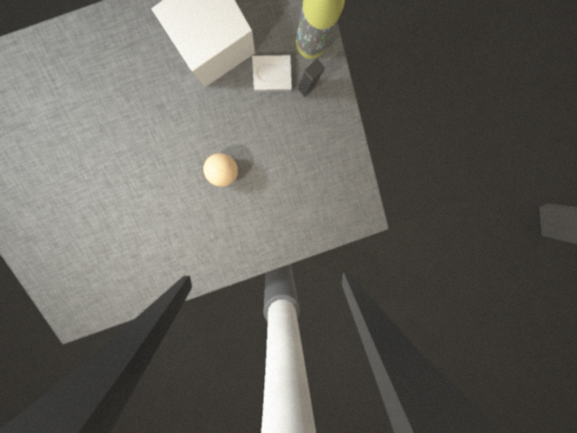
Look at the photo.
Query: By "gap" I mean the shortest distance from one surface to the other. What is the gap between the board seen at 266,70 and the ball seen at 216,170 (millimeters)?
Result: 142
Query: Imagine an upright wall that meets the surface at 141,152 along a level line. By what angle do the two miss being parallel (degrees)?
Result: 90
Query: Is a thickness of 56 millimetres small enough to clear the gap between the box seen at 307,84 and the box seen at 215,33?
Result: yep
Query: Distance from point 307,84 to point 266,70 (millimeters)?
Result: 103
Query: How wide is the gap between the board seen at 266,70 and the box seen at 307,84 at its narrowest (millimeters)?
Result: 14
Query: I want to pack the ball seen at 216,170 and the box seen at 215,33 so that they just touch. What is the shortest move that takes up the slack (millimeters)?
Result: 135
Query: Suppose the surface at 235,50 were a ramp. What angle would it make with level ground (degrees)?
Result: 90
